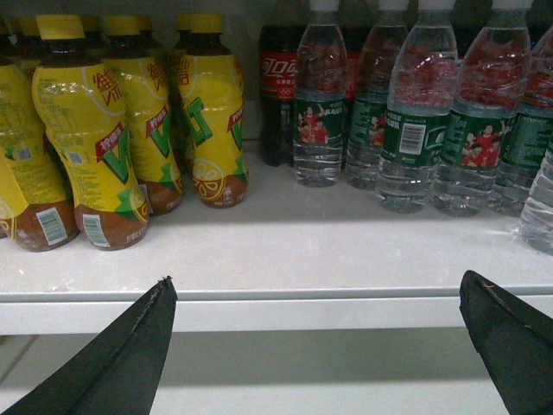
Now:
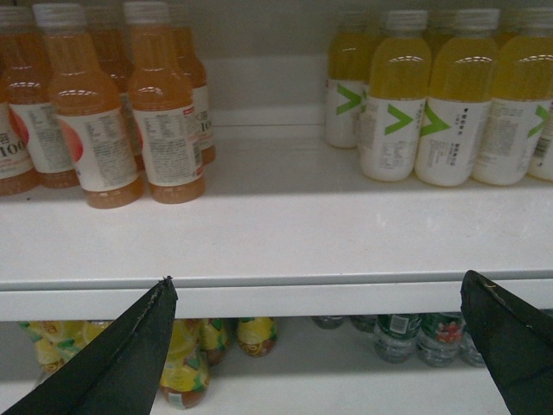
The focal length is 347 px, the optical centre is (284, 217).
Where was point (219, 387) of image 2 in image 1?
[162, 233]
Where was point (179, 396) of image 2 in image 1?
[97, 219]
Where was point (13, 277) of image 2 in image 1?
out of view
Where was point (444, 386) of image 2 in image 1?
[474, 235]
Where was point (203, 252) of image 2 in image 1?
out of view
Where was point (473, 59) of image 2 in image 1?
out of view
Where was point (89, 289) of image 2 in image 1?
out of view
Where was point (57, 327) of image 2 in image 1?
out of view
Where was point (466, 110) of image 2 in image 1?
out of view
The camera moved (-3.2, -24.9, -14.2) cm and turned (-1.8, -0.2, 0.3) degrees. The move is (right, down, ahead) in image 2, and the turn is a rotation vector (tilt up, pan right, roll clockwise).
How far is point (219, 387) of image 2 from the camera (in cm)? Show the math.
Same point in image 1: (162, 233)
Lens distortion: small
Without the rotation = (162, 233) rotated by (1.8, 0.2, -0.3) degrees = (164, 223)
Disparity in y = 223 - 387 = -164 px
Pixels from centre = 223 - 217 = 6 px
Depth = (focal length · move down - pixels from centre · move ahead) / disparity = (347 · (-24.9) - 6 · (-14.2)) / (-164) = (-8640.3 - (-85.2)) / (-164) = -8555.1 / (-164) = 52.2 cm
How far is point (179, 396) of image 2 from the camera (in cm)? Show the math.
Same point in image 1: (97, 219)
Lens distortion: small
Without the rotation = (97, 219) rotated by (1.8, 0.2, -0.3) degrees = (98, 209)
Disparity in y = 209 - 396 = -187 px
Pixels from centre = 209 - 217 = -8 px
Depth = (focal length · move down - pixels from centre · move ahead) / disparity = (347 · (-24.9) - (-8) · (-14.2)) / (-187) = (-8640.3 - 113.6) / (-187) = -8753.9 / (-187) = 46.8 cm
